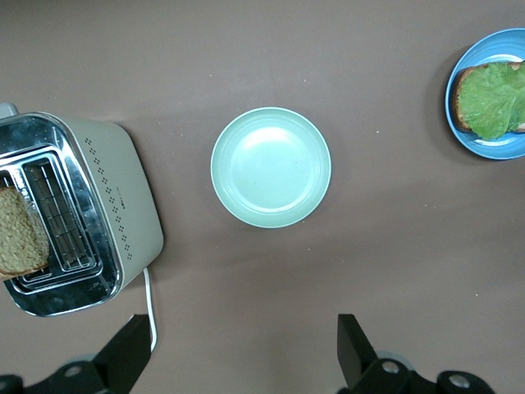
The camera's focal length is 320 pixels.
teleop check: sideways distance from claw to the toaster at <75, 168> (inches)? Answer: left 8.4 inches
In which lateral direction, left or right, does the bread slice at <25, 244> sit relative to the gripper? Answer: left
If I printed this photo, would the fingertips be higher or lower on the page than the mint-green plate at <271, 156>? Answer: lower
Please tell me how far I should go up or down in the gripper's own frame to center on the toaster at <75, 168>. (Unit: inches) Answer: up 3.2 inches
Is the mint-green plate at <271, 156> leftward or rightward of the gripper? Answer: right
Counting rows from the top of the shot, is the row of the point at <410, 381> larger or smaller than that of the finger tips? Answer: larger
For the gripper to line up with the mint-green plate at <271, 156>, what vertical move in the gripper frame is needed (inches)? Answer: up 4.1 inches
